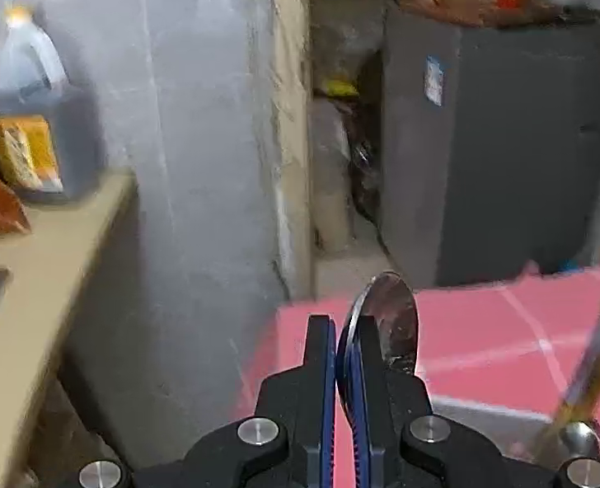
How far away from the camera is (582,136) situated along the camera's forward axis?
1.105m

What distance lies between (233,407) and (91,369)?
11.06 inches

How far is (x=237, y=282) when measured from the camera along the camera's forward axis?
31.16 inches

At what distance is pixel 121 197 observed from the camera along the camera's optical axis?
2.051 feet

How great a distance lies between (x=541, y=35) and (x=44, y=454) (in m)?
1.253

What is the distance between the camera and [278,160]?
695 millimetres

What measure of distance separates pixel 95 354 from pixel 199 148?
1.463ft

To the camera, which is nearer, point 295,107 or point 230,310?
point 295,107

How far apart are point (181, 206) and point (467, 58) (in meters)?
0.657

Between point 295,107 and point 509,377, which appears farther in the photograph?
point 295,107

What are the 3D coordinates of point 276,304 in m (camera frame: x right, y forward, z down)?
(-0.038, 0.821, 0.098)

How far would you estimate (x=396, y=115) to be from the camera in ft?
4.515

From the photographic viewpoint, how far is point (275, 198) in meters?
0.726

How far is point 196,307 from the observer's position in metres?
0.813

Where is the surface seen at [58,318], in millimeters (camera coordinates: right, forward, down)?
(-221, 426, 71)

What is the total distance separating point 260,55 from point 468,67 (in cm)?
55.5

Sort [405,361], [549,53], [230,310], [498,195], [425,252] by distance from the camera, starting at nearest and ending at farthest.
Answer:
[405,361]
[230,310]
[549,53]
[498,195]
[425,252]

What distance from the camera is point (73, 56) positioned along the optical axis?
1.918 ft

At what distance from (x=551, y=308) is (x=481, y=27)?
753mm

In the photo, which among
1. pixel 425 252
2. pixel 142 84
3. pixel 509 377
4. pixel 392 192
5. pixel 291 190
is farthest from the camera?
pixel 392 192

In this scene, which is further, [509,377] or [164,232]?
[164,232]

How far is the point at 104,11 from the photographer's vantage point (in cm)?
55.8

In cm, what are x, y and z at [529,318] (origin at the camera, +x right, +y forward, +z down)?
(18.6, 38.4, 6.4)
